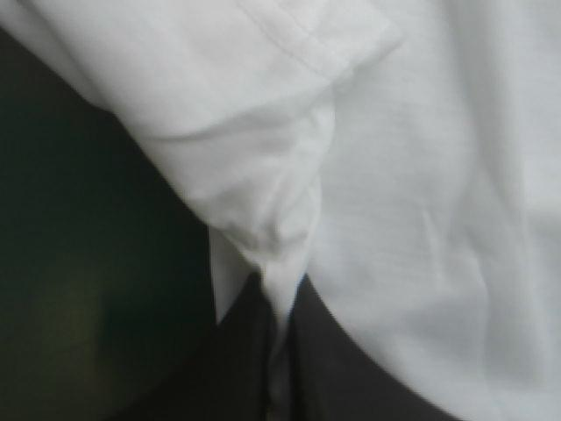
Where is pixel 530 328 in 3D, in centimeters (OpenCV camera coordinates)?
(7.5, 4.1, 12.9)

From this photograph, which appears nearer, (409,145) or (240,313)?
(240,313)

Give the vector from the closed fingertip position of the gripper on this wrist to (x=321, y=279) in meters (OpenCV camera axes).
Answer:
(0.011, -0.006, 0.004)

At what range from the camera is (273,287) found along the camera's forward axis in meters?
0.10

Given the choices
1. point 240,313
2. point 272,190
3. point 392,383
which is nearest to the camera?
point 392,383

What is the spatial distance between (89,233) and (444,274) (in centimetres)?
10.4

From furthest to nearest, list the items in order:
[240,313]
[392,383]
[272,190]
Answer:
[272,190]
[240,313]
[392,383]

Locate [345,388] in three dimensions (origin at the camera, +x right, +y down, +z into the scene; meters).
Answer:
(0.010, 0.030, 0.066)

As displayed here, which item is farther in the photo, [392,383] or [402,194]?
[402,194]

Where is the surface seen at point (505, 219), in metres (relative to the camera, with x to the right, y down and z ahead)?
(0.068, 0.009, 0.131)

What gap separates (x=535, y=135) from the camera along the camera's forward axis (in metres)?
0.13

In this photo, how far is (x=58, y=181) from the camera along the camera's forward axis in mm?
127

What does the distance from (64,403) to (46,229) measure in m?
0.05

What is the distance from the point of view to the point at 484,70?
5.21 inches

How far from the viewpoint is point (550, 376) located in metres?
0.13

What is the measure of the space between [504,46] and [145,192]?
115mm

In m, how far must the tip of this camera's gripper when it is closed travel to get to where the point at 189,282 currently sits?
0.03

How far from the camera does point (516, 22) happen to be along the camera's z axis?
0.13m

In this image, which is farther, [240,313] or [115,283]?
[115,283]

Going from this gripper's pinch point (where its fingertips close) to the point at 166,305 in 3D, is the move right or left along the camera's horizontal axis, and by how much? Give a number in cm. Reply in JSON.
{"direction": "left", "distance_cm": 3.3}

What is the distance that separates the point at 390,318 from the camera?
0.13 meters

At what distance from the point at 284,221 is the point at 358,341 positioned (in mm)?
41

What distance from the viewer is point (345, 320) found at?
0.12m

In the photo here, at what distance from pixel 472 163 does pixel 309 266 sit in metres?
0.06

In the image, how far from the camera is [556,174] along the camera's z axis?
0.439 ft

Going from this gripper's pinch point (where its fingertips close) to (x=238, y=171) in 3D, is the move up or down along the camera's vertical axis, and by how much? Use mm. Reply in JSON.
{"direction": "up", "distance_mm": 36}

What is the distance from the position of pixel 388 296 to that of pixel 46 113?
4.44 inches
